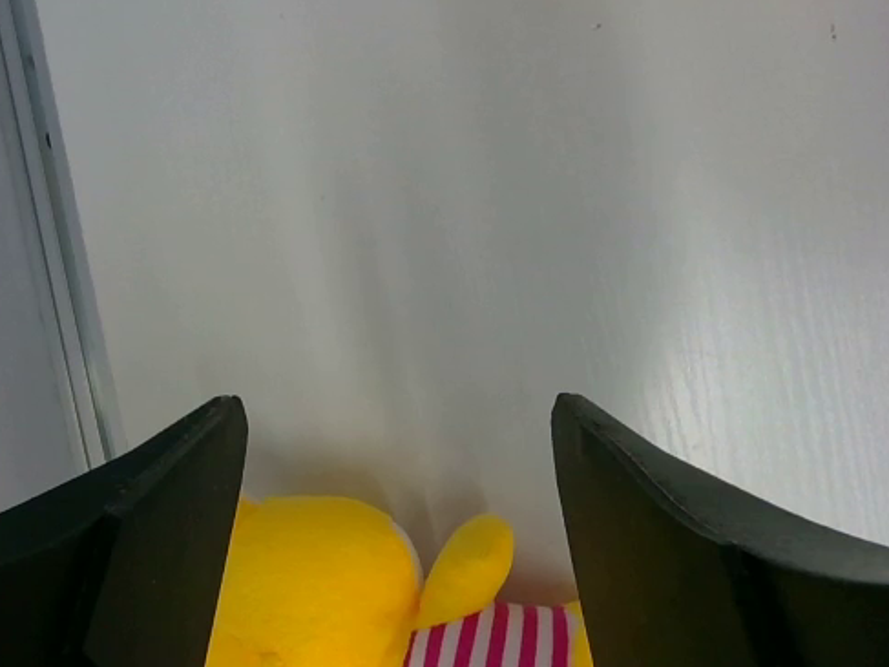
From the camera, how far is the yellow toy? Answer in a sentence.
From the look of it, the yellow toy is 10.1 inches from the camera.
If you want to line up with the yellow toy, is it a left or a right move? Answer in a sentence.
Compared with the jaws, the yellow toy is off to the left.
